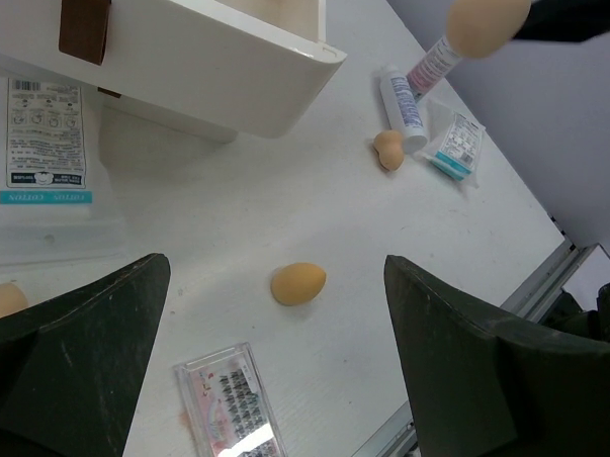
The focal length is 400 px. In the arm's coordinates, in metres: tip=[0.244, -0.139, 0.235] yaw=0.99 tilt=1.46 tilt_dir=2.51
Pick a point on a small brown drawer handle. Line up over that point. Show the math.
Small brown drawer handle: pixel (86, 8)
Spot straight below the gripper: (161, 371)
Error right in the picture ~ -0.096 m
Error up in the picture ~ 0.117 m
Picture right, in the arm's axes = (cos(yaw), sin(yaw)) = (cos(0.99), sin(0.99)) = (0.549, 0.836)
Picture up, in the arm's axes = (-sin(yaw), cos(yaw)) = (-0.836, 0.549)
Move = error right * picture right + error up * picture up = -0.096 * (0.549, 0.836) + 0.117 * (-0.836, 0.549) = (-0.151, -0.016) m
Target = tip + move = (0.244, -0.139) + (-0.151, -0.016) = (0.093, -0.155) m
Distance to move = sqrt((-0.151)**2 + (-0.016)**2) = 0.152 m
Lined up before the move (within 0.02 m)? 0.152 >= 0.02, so no
